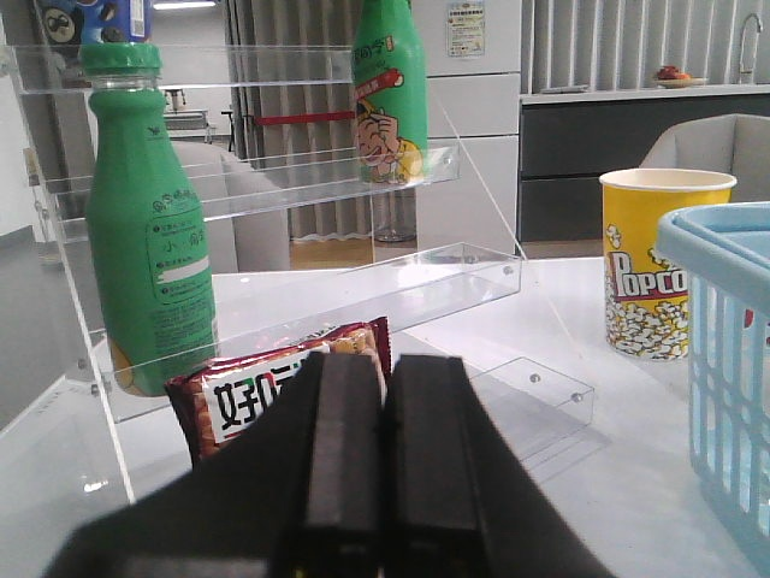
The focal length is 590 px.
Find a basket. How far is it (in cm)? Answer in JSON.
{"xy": [717, 241], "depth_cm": 32.2}
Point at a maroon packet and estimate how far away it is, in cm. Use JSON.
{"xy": [218, 400], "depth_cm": 32.9}
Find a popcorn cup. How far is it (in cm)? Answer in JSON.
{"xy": [645, 289], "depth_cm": 57.6}
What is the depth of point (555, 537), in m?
0.069
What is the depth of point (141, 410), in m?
0.351
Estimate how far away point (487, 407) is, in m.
0.531
